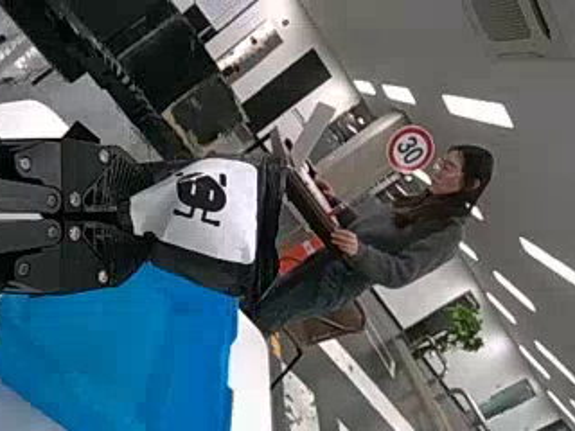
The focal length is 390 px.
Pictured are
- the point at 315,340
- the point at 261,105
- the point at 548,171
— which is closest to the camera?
the point at 315,340

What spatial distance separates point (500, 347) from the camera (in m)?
6.542

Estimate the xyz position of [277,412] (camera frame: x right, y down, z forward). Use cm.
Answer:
(-5.8, 112.5, 222.4)

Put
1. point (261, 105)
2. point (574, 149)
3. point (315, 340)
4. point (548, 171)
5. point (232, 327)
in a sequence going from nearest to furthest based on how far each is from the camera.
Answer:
point (232, 327), point (315, 340), point (574, 149), point (548, 171), point (261, 105)

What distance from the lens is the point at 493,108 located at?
3646 mm

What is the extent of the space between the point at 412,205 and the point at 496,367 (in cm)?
636.2

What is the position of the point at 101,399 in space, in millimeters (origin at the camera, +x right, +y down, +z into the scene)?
(-137, 136, 280)

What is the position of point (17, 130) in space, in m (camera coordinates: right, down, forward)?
(-0.355, -0.112, 0.494)

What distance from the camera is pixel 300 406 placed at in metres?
2.539

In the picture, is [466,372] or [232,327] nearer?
[232,327]

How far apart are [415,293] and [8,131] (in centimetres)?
675.9

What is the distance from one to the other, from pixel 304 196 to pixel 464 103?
3.431 meters

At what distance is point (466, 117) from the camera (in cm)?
418.6

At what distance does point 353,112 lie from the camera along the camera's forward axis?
6323 millimetres

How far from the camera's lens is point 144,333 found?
47.5 cm

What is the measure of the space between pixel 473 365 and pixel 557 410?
137.8cm

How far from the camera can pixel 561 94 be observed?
282.0cm

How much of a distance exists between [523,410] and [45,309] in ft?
25.523

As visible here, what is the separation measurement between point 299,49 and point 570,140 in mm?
4204

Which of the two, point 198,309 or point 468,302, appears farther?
point 468,302

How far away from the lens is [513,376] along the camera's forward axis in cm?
651.3

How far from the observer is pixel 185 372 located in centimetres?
46.7

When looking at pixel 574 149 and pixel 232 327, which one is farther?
pixel 574 149
